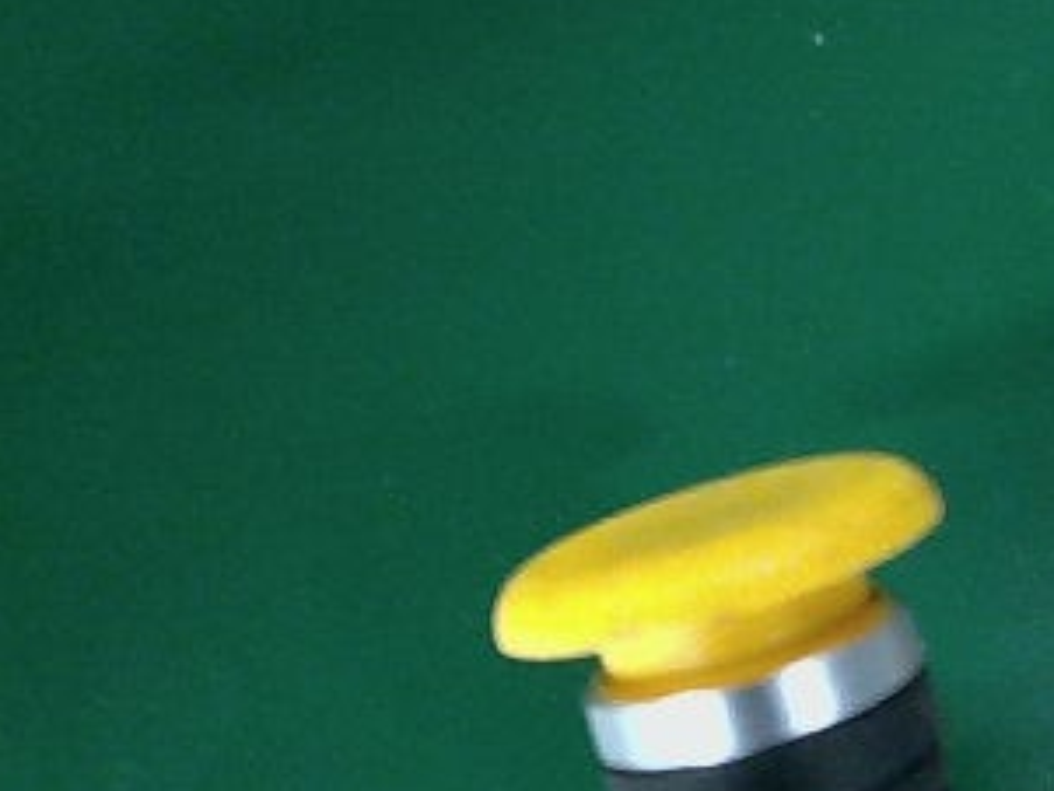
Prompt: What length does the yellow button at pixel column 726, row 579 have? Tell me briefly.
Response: 4.1 centimetres, roughly.

